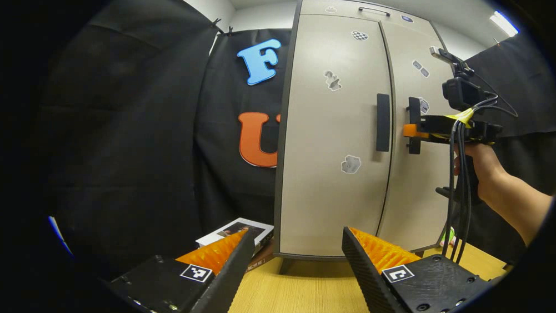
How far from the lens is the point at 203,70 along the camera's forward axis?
76.0 cm

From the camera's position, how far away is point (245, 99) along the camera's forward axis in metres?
0.83

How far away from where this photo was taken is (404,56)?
311 millimetres

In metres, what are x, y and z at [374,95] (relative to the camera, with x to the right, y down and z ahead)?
(0.215, -0.161, 0.340)

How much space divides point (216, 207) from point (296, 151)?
0.67m

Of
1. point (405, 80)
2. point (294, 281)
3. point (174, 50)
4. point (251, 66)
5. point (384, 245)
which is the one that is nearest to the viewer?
point (384, 245)

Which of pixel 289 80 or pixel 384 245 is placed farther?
pixel 289 80

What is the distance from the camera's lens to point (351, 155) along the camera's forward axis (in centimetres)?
35.9

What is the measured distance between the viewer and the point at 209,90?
810mm

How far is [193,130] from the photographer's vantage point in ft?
2.52

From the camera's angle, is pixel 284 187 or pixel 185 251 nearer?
pixel 284 187

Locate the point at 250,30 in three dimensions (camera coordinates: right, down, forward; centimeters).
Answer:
(-21.6, -89.1, 84.3)

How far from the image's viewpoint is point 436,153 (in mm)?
308

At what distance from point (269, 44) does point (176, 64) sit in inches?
20.24

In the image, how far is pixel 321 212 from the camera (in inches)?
14.88

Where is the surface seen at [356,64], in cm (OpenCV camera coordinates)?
(18.1, -25.3, 34.4)

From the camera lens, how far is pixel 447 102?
0.29 m

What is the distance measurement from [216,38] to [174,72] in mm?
462

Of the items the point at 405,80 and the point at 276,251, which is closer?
the point at 405,80

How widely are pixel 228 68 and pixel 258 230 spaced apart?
89.4cm

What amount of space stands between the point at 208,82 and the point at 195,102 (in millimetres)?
152

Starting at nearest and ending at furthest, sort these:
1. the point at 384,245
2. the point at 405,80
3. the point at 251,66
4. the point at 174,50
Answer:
the point at 384,245
the point at 405,80
the point at 174,50
the point at 251,66

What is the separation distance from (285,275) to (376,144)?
483 millimetres
